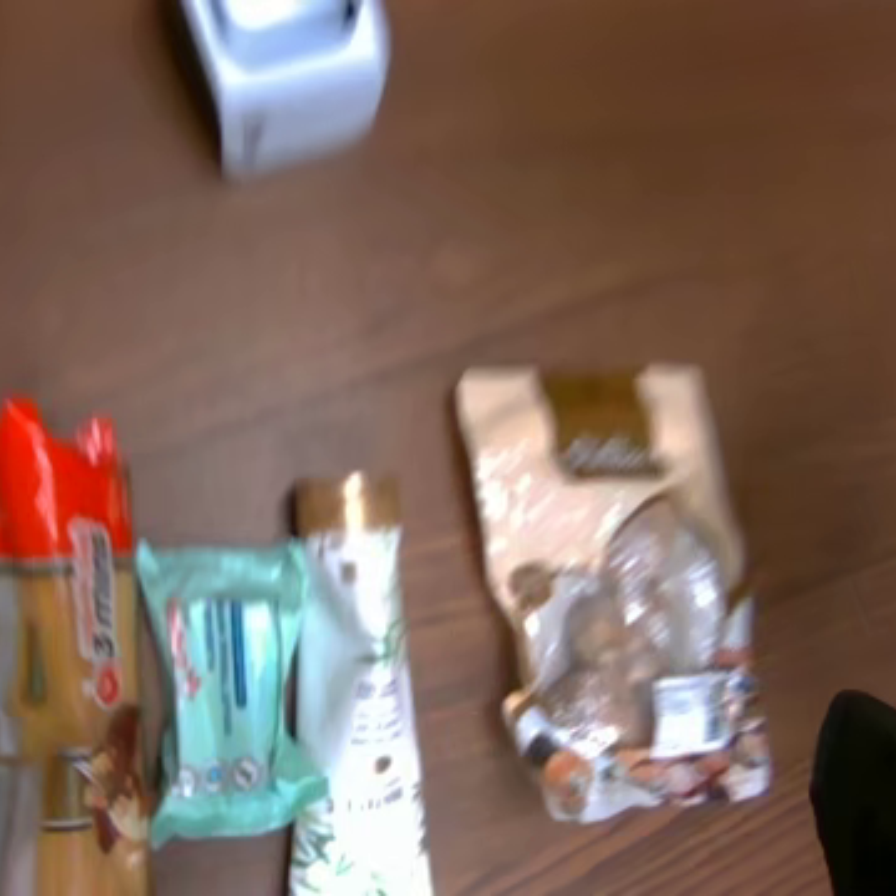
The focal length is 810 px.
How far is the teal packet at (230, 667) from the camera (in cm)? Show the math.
Actual size: about 12.6 cm
Edges: (225, 549), (238, 835)
Size in the image = sqrt((238 - 225)^2 + (835 - 549)^2) = 286 px
Distance = focal length * actual size / size in the image = 810 * 12.6 / 286 = 35.7 cm
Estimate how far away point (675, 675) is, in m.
0.410
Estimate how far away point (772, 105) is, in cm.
52.9
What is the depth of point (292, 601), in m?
0.367
